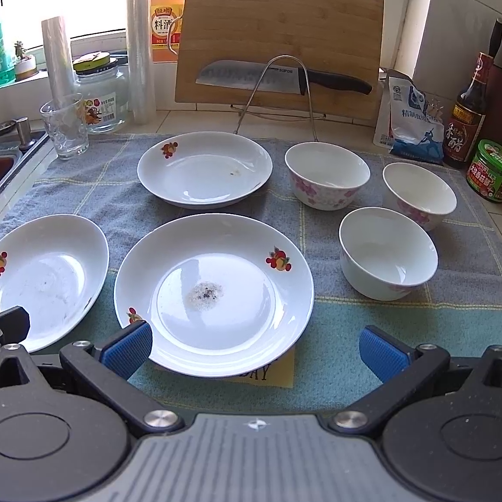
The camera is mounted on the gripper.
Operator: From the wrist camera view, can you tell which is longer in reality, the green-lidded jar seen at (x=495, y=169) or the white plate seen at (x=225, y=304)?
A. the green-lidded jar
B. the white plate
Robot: B. the white plate
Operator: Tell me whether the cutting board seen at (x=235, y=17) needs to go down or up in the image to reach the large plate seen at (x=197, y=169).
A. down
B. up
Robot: A. down
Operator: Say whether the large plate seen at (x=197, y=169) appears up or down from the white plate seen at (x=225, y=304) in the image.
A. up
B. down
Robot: A. up
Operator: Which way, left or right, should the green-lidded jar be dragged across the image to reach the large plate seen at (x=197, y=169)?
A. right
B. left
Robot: B. left
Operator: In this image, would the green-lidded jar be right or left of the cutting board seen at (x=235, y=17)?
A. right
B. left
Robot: A. right
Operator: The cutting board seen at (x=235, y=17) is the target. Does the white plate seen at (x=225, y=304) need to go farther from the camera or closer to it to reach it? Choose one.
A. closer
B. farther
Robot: B. farther
